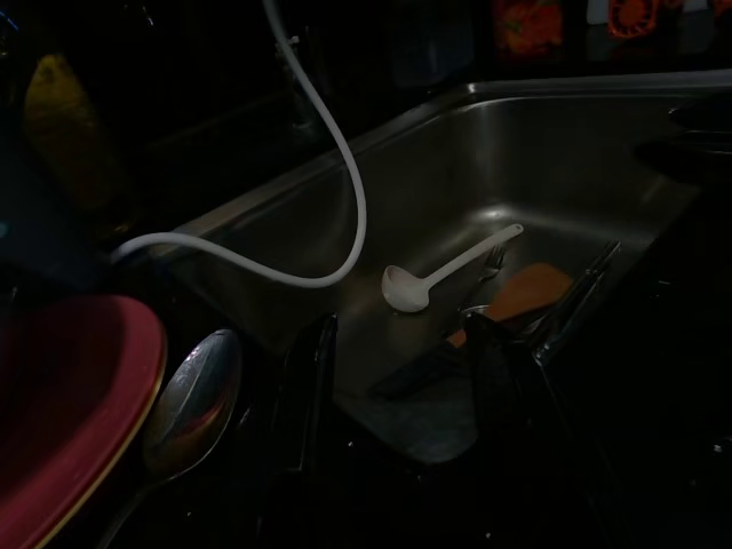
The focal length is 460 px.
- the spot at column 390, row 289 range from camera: 61.6 cm
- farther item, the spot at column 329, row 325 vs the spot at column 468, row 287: the spot at column 468, row 287
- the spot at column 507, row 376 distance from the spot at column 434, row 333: 49.9 cm
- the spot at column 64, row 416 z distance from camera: 21.8 cm
